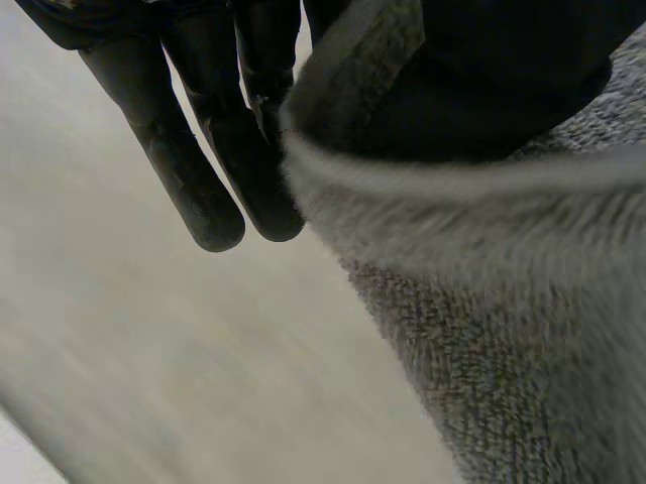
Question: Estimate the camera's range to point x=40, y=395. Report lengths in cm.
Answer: 53.0 cm.

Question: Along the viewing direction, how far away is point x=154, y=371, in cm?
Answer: 53.8 cm.

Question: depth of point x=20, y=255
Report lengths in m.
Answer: 0.546 m.

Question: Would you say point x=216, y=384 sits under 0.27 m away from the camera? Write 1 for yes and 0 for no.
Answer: 0

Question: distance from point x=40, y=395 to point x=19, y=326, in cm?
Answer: 9.9 cm.

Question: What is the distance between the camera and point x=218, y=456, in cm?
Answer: 53.2 cm.

